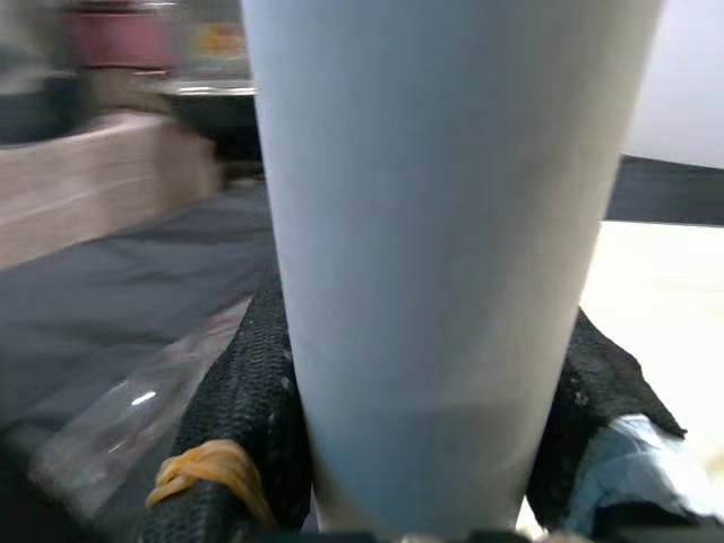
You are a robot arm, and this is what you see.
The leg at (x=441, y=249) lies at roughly 52 mm from the camera.
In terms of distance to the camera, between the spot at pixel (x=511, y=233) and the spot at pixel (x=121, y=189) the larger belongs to the spot at pixel (x=121, y=189).
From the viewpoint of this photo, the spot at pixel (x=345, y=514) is 66 mm away.
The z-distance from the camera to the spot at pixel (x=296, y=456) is 62 mm.
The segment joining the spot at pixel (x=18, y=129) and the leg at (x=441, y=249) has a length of 1005 mm.
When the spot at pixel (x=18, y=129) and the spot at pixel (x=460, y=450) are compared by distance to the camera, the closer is the spot at pixel (x=460, y=450).
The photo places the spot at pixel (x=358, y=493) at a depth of 62 mm.
